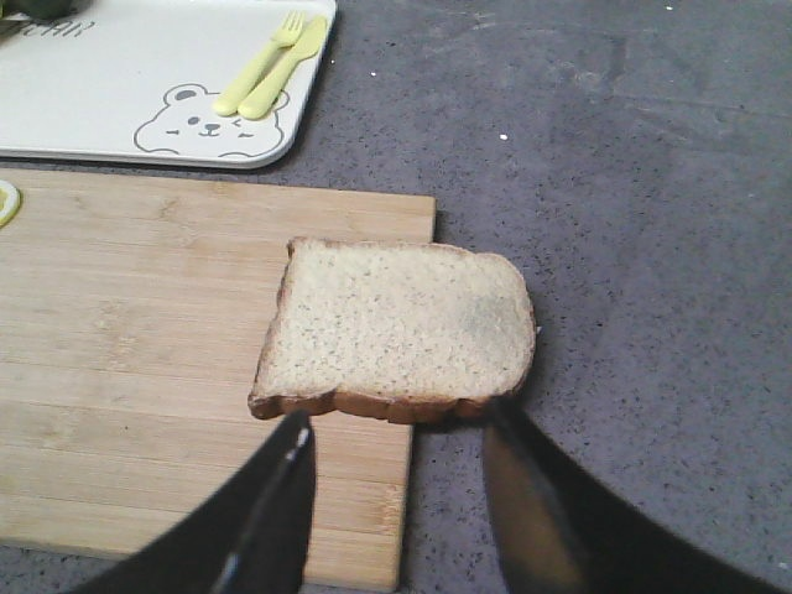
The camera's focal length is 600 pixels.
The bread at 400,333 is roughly 0.137 meters across.
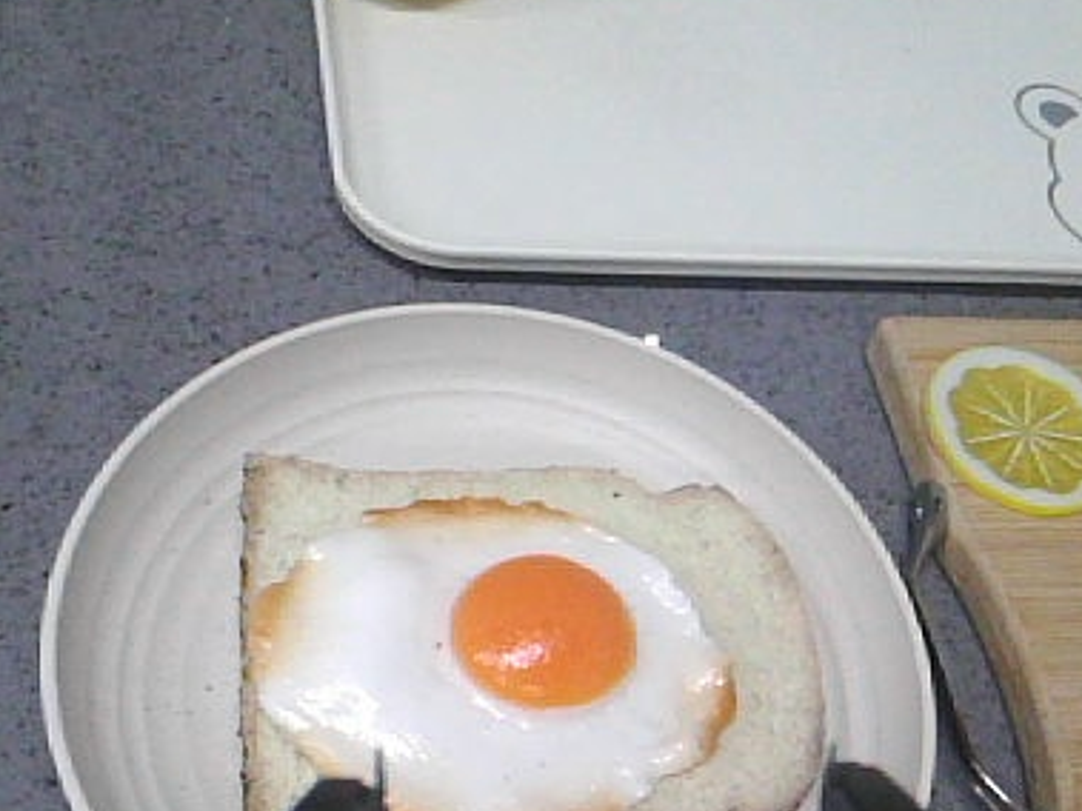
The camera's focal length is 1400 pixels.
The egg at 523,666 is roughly 0.088 meters across.
